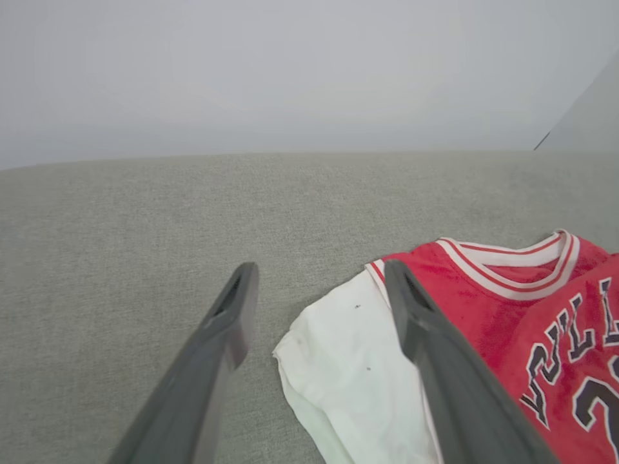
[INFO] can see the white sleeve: yep
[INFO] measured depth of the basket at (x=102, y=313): not visible
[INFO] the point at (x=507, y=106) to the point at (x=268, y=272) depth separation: 301 millimetres
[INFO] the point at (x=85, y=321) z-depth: 238 millimetres
